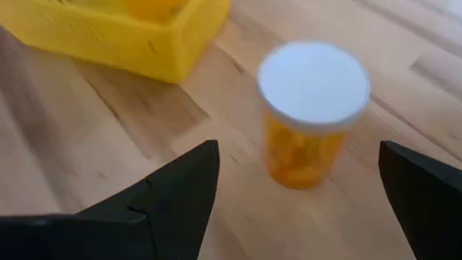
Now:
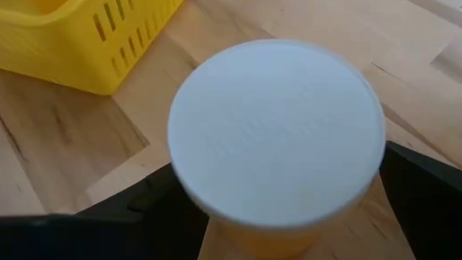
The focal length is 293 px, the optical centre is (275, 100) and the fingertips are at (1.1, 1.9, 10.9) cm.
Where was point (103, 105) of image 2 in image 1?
[173, 90]
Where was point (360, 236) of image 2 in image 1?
[355, 175]
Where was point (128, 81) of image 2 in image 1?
[191, 74]
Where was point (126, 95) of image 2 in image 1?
[189, 85]
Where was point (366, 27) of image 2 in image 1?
[361, 41]
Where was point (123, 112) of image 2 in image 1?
[188, 95]
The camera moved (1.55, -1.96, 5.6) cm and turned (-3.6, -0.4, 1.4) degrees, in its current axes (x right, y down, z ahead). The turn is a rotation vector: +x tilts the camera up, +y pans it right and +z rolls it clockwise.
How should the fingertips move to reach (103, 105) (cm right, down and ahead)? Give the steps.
Same point in image 1: (173, 90)
Lens distortion: small
Without the rotation = (173, 90) rotated by (3.6, 0.4, -1.4) degrees = (174, 74)
Shift in x = 174 − 103 = 71 px
Pixels from centre = 174 − 275 = -101 px
Depth = (focal length × move right − pixels from centre × move ahead) ÷ shift = (293 × 1.55 − (-101) × 5.6) ÷ 71 = (454.15 − (-565.6)) ÷ 71 = 1019.75 ÷ 71 = 14.4 cm
Right of the camera ≈ -8.6 cm
Down from the camera ≈ 0.3 cm
From the fingertips = (right, down, depth) − fingertips = (-8.6, 0.3, 14.4) − (1.1, 1.9, 10.9) = (-9.7, -1.6, 3.5) cm
Between the fingers? no
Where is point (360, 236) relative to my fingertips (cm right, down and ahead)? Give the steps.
Same point in image 1: (355, 175)
Lens distortion: small
Without the rotation = (355, 175) rotated by (3.6, 0.4, -1.4) degrees = (358, 154)
Shift in y = 154 − 236 = -82 px
Pixels from centre = 154 − 100 = 54 px
Depth = (focal length × move down − pixels from centre × move ahead) ÷ shift = (293 × (-1.96) − 54 × 5.6) ÷ (-82) = (-574.28 − 302.4) ÷ (-82) = -876.68 ÷ (-82) = 10.7 cm
Right of the camera = (x − centre x) × depth ÷ focal length = (360 − 275) × 10.7 ÷ 293 = 3.1 cm
Down from the camera = (y − centre y) × depth ÷ focal length = (236 − 100) × 10.7 ÷ 293 = 5.0 cm
From the fingertips = (right, down, depth) − fingertips = (3.1, 5.0, 10.7) − (1.1, 1.9, 10.9) = (2.0, 3.1, -0.2) cm
Between the fingers? no
